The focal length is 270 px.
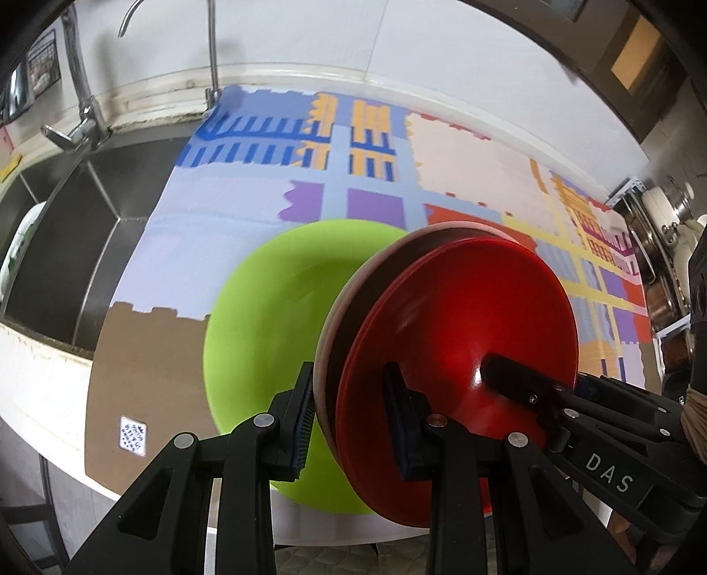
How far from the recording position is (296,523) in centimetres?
13.5

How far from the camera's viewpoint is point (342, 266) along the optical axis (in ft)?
0.672

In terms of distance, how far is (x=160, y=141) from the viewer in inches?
10.92

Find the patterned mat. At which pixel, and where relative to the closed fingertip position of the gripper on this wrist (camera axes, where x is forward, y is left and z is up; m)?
(464, 155), offset (0.213, -0.174, 0.255)

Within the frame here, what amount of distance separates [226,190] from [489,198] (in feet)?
1.060

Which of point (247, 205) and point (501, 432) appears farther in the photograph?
point (247, 205)

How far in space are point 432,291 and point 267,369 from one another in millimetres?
111

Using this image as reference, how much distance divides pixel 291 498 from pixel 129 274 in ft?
0.735

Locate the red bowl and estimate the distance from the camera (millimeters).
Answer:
(469, 336), 136 millimeters

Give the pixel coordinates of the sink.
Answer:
(89,230)

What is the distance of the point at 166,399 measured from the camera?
0.152m

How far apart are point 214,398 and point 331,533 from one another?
0.122 metres

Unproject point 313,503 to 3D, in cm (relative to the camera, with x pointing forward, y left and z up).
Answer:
(12.6, 2.2, -11.8)

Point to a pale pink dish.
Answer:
(349, 292)

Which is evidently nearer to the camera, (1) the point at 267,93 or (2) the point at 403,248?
(2) the point at 403,248

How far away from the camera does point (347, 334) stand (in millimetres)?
87

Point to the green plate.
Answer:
[274, 319]

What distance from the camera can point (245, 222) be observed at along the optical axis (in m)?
0.224

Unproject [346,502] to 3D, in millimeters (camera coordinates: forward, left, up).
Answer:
(130, 2, -121)

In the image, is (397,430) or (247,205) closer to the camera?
(397,430)

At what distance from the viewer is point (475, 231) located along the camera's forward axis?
107 millimetres

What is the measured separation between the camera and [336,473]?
14.1 centimetres
